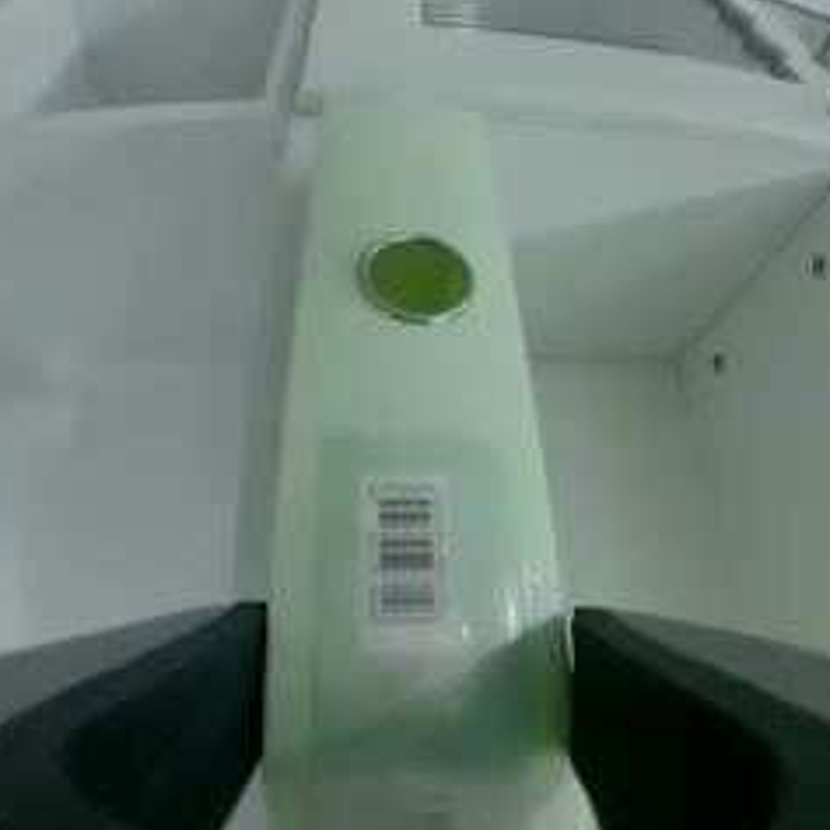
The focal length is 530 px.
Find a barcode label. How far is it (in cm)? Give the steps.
Location: (400, 520)
Edges: (407, 481), (407, 625)
Span in pixels = 625 − 481 = 144 px
True span ≈ 2.6 cm
Distance from the camera = focal length × true span / span in pixels = 530 × 2.6 / 144 = 9.6 cm
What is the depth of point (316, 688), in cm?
7.9
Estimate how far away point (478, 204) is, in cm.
13.3
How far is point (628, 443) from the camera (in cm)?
40.3
